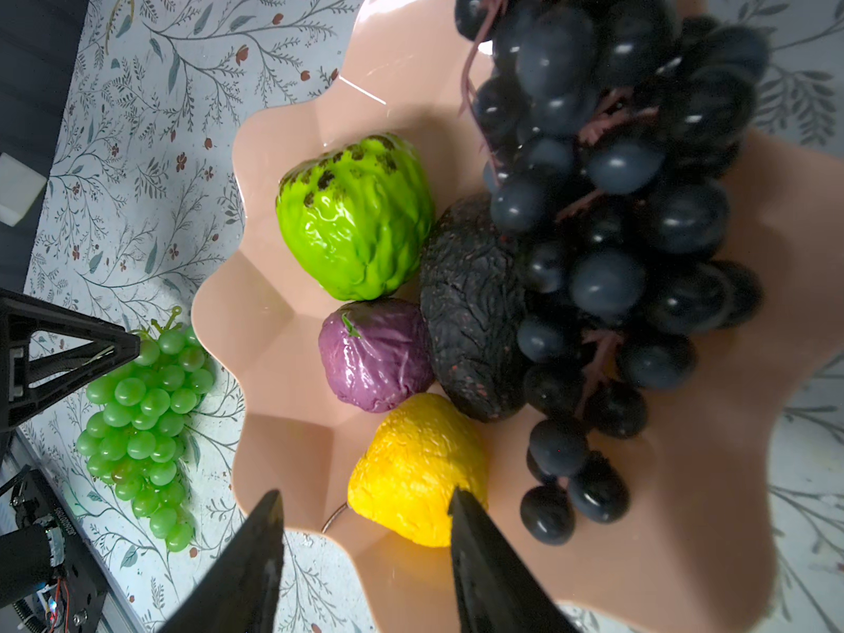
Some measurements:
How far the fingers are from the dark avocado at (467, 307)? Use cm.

7.6 cm

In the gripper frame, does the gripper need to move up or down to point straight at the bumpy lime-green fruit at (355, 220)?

up

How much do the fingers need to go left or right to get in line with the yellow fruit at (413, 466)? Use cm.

1.5 cm right

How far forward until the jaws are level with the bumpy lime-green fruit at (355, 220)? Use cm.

8.0 cm

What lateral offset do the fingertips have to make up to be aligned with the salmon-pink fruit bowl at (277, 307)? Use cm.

5.7 cm left

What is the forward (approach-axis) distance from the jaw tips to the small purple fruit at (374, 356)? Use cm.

6.8 cm

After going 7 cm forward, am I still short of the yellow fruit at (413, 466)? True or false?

false

